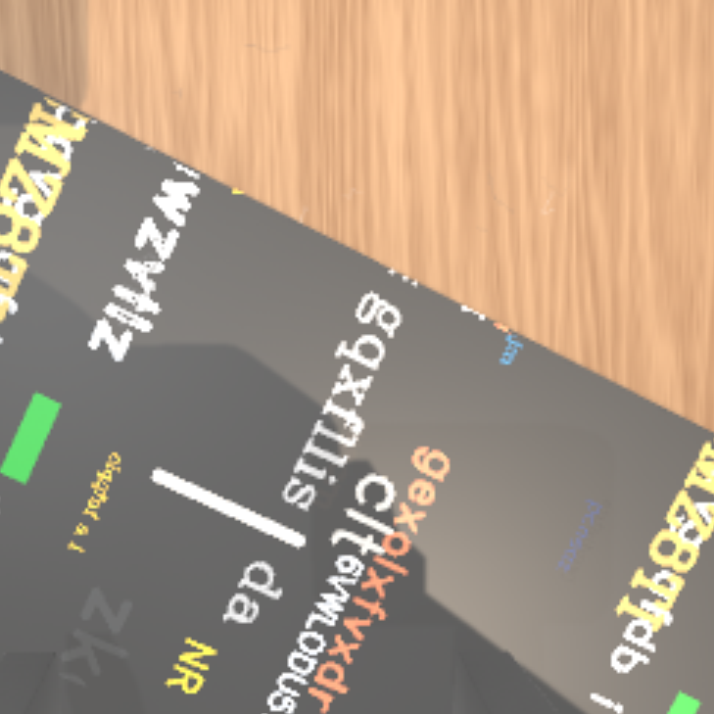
Prompt: Depth-wise, the point at x=377, y=98 or the point at x=166, y=583: which comes first? Reply in plain English.
Response: Between the point at x=166, y=583 and the point at x=377, y=98, the nearer to the camera turns out to be the point at x=166, y=583.

Prompt: what's the real distance the point at x=542, y=595 to the book @ x=192, y=550
Report lengths in centimeters. Reply in plain English.
Response: In the real scene, the point at x=542, y=595 and the book @ x=192, y=550 are separated by 7.3 cm, point to point.

Prompt: How far is the book @ x=192, y=550 from where the picture was taken? Report lengths in centimeters. Reply in plain English.
Response: The depth of the book @ x=192, y=550 is 13.5 cm.

Prompt: I'm checking: the point at x=95, y=398 further than 30 cm from the camera?
Response: Nope.

Prompt: Less than 23 cm from the camera: is that where the point at x=89, y=166 is?
Response: Yep.

Prompt: I want the one farther from the camera, the point at x=542, y=595 or the point at x=547, y=304. Reply in plain English.
Response: Of the point at x=542, y=595 and the point at x=547, y=304, the one with the larger depth is the point at x=547, y=304.

Prompt: how far apart the point at x=95, y=398 and the point at x=248, y=439
Report lengths in centimeters. Reply in plain English.
Response: Straight-line distance, the point at x=95, y=398 to the point at x=248, y=439: 3.1 cm.

Prompt: how far away is the point at x=248, y=439 from the camera in this shot
Report lengths in centimeters. Reply in plain English.
Response: The point at x=248, y=439 appears at a camera distance of 13.8 cm.

